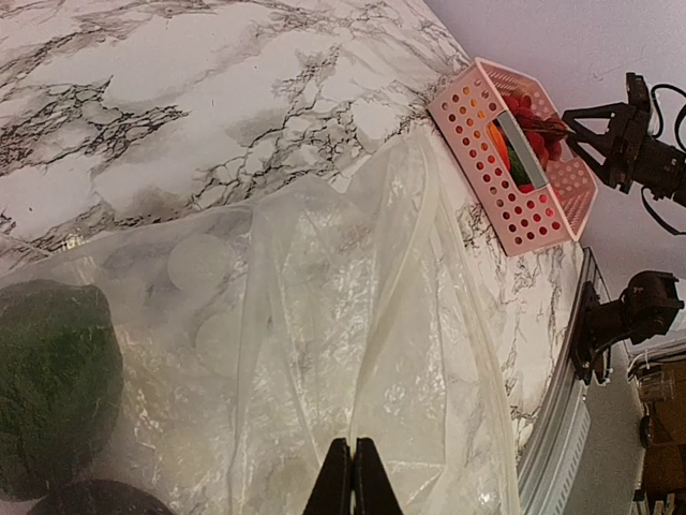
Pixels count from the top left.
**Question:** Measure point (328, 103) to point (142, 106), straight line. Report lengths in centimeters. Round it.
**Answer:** The distance is about 15 centimeters.

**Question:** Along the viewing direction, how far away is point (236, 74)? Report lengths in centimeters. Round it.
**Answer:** It's about 23 centimeters away.

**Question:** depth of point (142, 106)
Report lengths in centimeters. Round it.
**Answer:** Depth: 18 centimeters.

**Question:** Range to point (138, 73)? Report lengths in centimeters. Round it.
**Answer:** Roughly 18 centimeters.

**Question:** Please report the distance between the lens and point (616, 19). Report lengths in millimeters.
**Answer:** About 394 millimeters.

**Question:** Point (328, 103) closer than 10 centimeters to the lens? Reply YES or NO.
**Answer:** NO.

